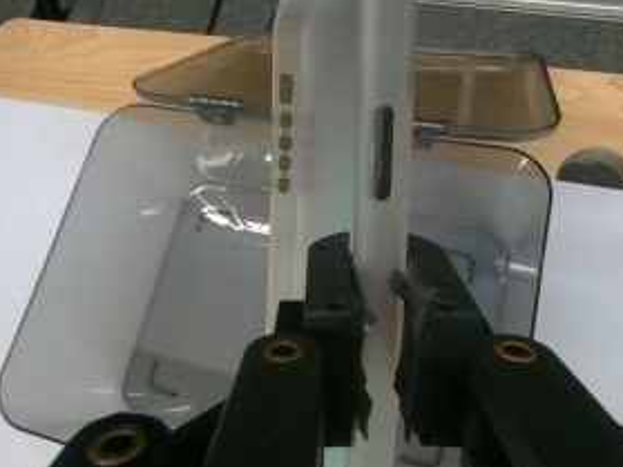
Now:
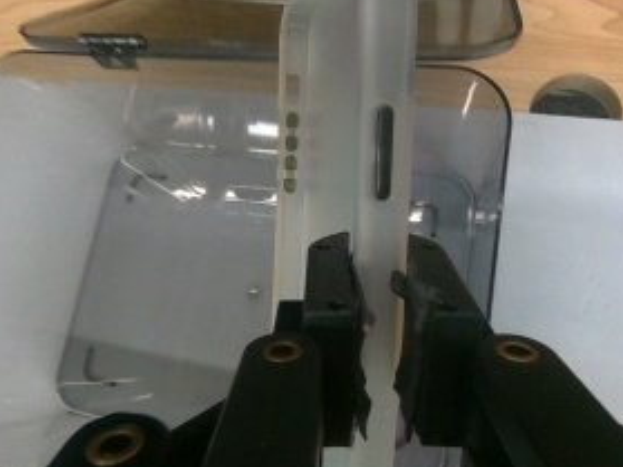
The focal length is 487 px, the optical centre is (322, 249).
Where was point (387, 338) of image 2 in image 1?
moved
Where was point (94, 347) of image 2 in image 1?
[158, 360]
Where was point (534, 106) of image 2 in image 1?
[561, 173]
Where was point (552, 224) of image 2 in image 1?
[575, 279]
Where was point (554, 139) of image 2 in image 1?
[579, 205]
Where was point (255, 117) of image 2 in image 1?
hidden
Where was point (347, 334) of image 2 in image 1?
on the gripper
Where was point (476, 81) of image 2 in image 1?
[524, 160]
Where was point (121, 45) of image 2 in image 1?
[225, 107]
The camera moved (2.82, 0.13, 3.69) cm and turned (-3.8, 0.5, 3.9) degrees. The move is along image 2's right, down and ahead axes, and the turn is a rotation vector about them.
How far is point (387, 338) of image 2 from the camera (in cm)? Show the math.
In image 1: it moved, so can't triangulate
Depth by eye ≈ 9.1 cm
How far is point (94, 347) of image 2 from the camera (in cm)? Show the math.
In image 1: (158, 360)
Lens distortion: small
With the camera's turn undone = (158, 360) rotated by (3.8, -0.5, -3.9) degrees = (162, 338)
Disparity in x = 162 - 94 = 68 px
Pixels from centre = 162 - 322 = -160 px
Depth = (focal length × move right - pixels from centre × move ahead) / disparity = (487 × 2.82 - (-160) × 3.69) / 68 = (1373.34 - (-590.4)) / 68 = 1963.74 / 68 = 28.9 cm
